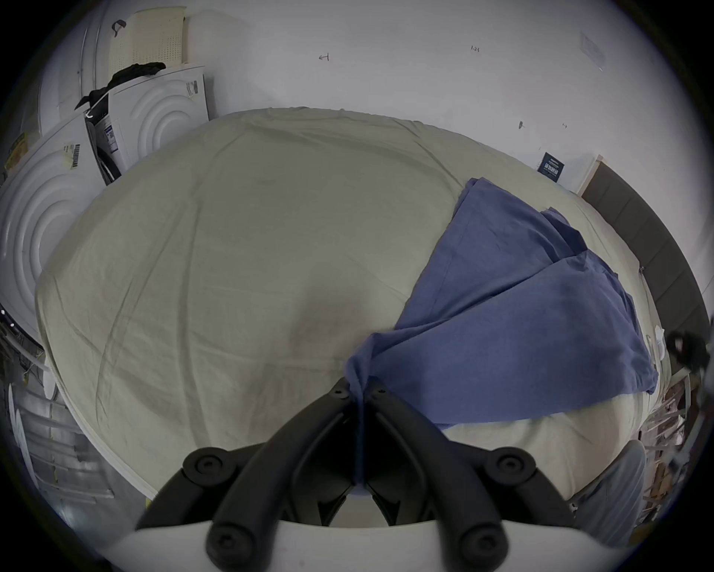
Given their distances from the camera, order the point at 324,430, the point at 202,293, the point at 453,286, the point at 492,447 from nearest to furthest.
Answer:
the point at 324,430 → the point at 492,447 → the point at 202,293 → the point at 453,286

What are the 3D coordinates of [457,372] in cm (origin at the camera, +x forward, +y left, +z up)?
(13.0, -7.0, -6.0)

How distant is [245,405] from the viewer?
105mm

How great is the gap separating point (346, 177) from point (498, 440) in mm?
327

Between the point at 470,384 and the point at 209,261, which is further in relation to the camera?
the point at 209,261

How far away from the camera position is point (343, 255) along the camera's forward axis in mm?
182

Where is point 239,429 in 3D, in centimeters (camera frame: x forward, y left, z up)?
(9.5, 7.1, -8.5)

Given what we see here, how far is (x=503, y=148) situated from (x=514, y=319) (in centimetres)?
114.8

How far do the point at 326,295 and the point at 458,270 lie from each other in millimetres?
124

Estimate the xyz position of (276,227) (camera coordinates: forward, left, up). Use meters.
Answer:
(0.196, 0.081, 0.059)

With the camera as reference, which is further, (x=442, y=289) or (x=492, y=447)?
(x=442, y=289)

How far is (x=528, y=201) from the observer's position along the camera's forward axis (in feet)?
1.123

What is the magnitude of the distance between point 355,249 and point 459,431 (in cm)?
16.7

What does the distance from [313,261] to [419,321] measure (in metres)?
0.098

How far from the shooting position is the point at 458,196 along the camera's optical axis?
0.274 m

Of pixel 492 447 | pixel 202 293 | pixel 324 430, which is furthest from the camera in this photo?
pixel 202 293

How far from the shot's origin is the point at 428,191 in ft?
0.877

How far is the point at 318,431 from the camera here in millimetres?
63

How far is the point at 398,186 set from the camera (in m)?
0.265

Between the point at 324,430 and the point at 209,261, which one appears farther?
the point at 209,261

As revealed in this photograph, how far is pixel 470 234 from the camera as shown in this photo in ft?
0.721

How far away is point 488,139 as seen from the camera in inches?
29.76

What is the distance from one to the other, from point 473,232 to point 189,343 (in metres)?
0.302
